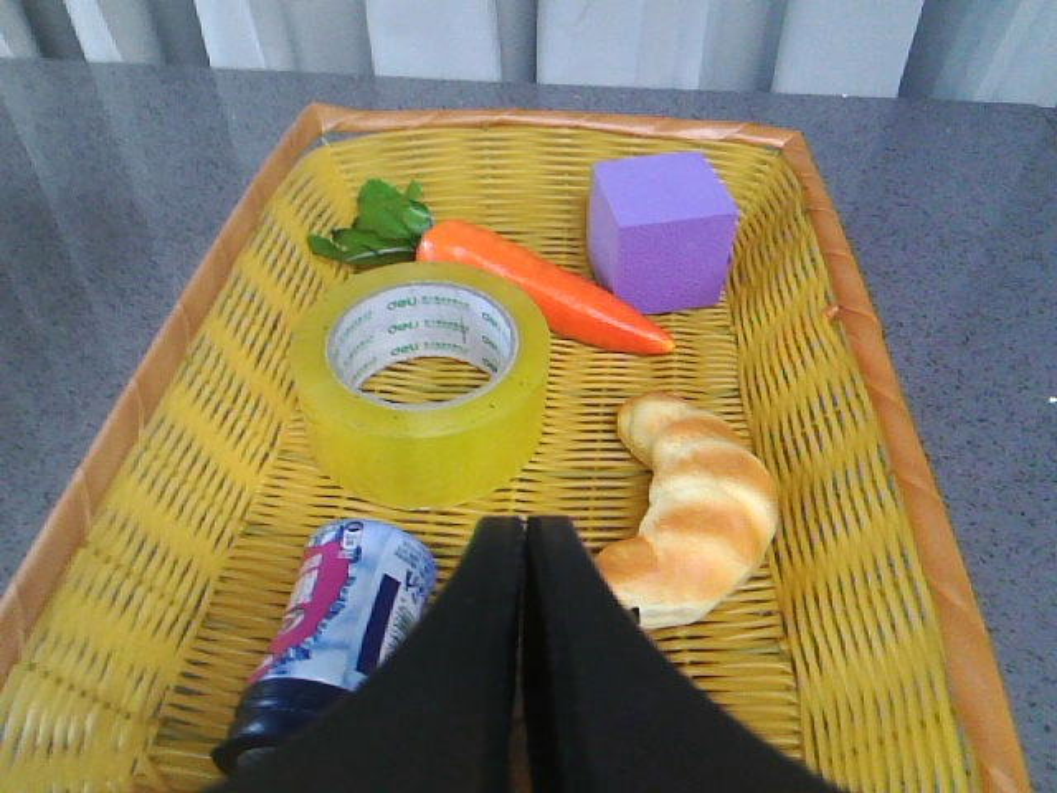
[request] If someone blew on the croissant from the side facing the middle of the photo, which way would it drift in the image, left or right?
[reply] right
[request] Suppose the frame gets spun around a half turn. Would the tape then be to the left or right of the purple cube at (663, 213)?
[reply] right
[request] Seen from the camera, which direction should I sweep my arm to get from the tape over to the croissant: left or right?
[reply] right
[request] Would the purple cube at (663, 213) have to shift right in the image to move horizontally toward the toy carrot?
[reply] no
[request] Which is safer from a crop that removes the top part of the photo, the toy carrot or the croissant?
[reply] the croissant
